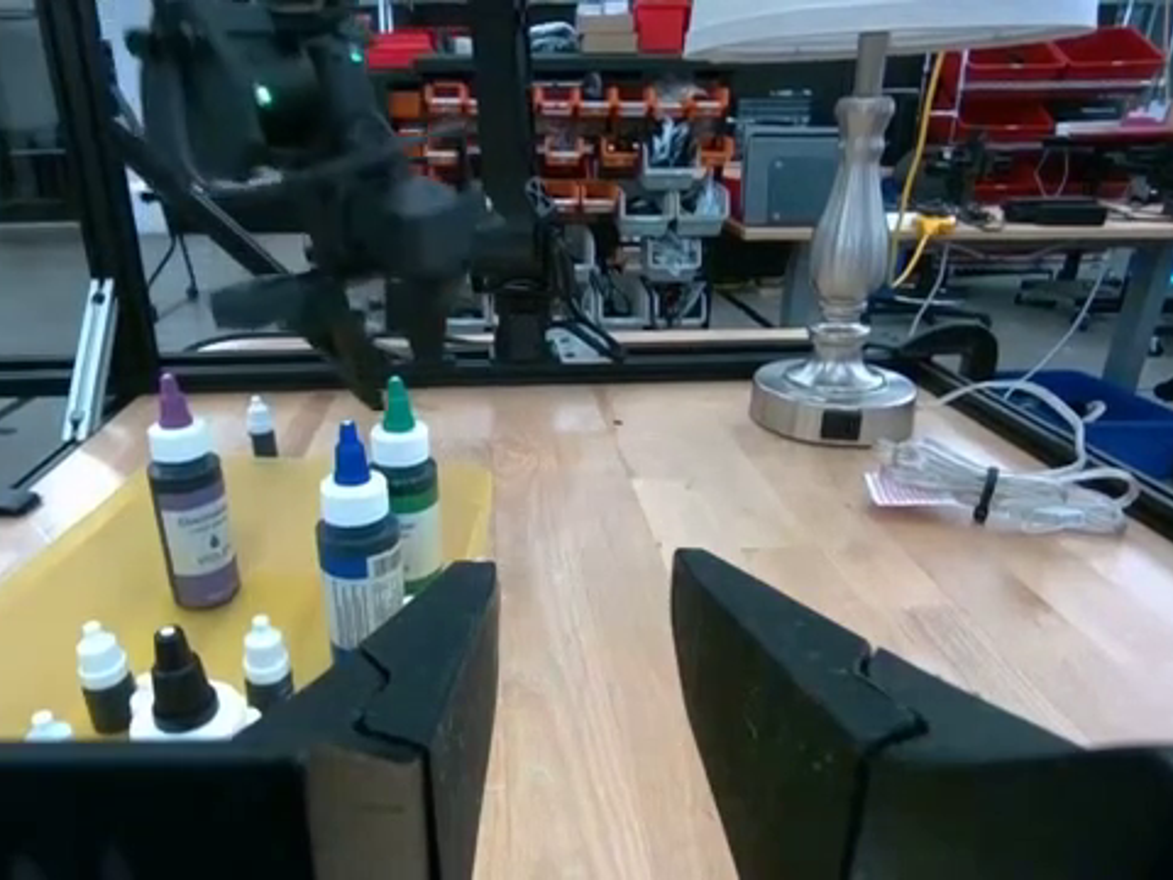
### Tell me how far into the scene the green-tipped bottle near (399, 438) sits, measured from the camera.
A) 179 millimetres B) 363 millimetres
B)

### Figure out whether the blue-tipped bottle near (355, 529) or the lamp near (829, 399) is nearer the camera.
A) the lamp B) the blue-tipped bottle
B)

### In the real world, how long is the purple bottle near (182, 473)?
A) 34 millimetres B) 52 millimetres C) 78 millimetres D) 117 millimetres
D)

